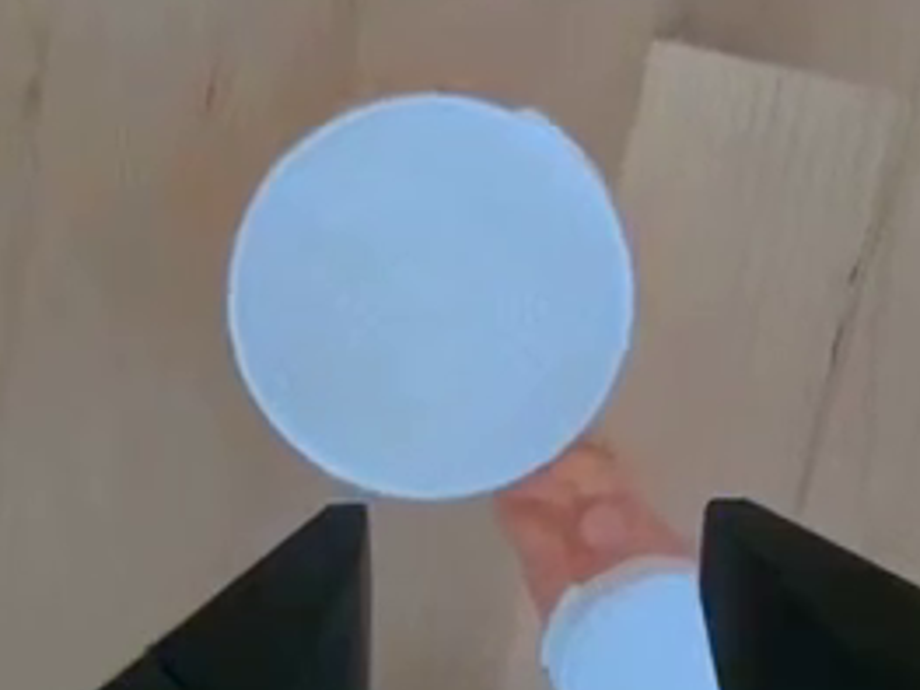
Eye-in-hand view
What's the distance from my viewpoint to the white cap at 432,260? approximately 12.1 centimeters
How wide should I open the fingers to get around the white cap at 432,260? approximately 4.3 centimeters
